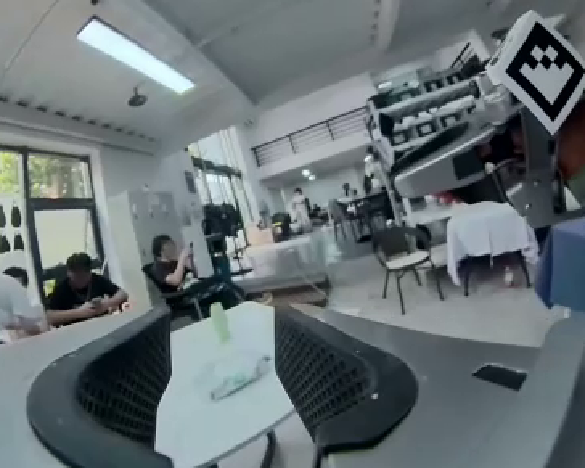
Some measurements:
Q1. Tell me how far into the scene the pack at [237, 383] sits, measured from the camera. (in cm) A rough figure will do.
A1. 58cm or so.

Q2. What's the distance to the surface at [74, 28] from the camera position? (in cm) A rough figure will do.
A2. About 84cm.

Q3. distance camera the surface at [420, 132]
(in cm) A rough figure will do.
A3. The surface at [420, 132] sits about 256cm away.

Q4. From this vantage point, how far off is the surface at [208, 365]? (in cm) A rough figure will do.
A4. Approximately 75cm.

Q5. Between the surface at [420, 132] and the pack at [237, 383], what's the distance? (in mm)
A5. Approximately 2917mm.

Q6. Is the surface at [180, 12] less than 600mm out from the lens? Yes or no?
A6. No.

